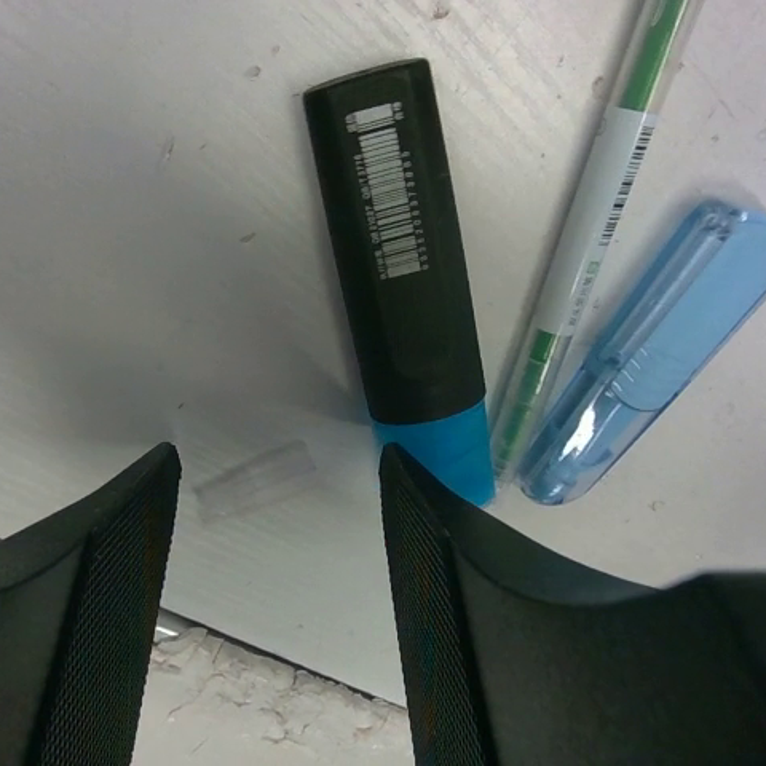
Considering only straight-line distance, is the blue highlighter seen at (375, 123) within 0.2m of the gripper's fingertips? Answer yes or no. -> yes
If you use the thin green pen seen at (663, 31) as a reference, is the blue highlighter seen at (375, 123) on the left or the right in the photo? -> left
